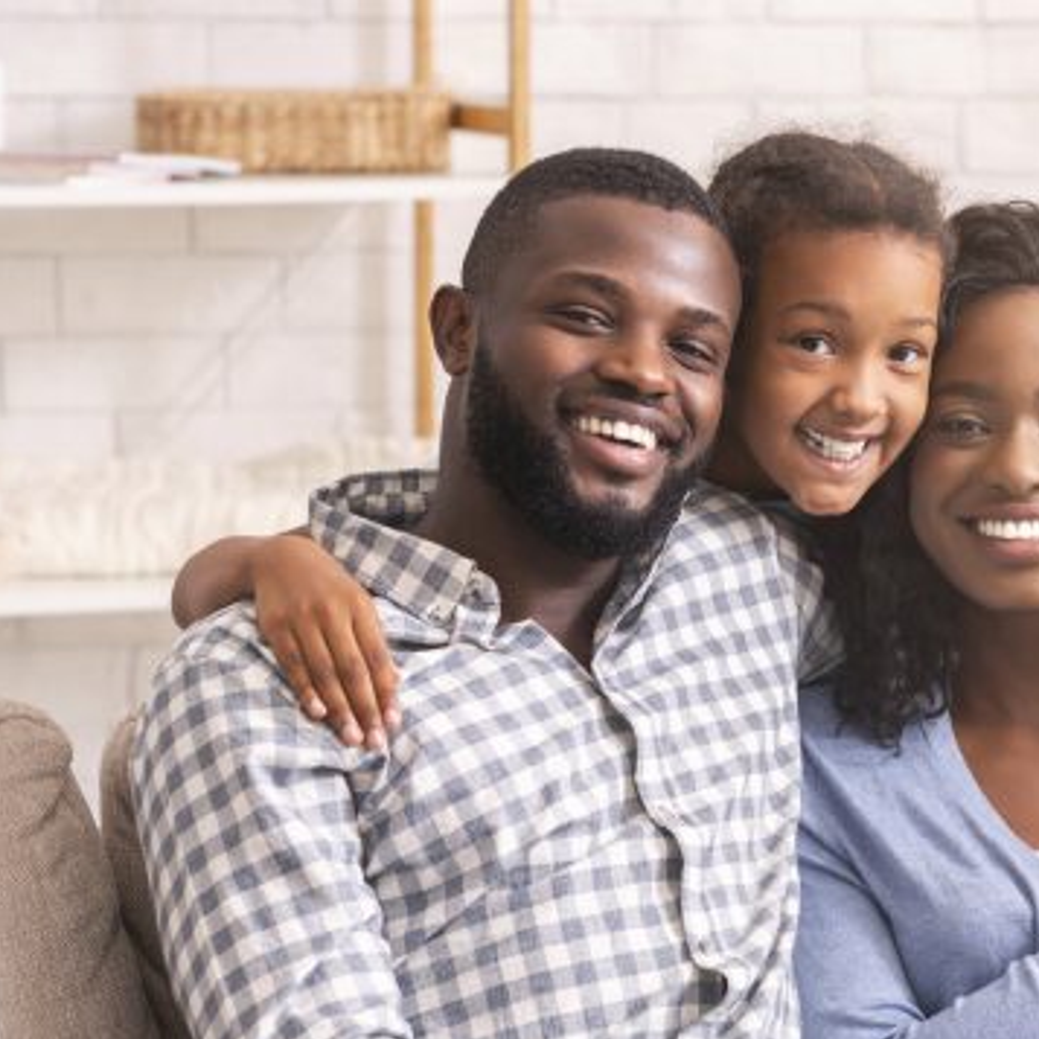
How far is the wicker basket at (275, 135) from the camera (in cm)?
590.2
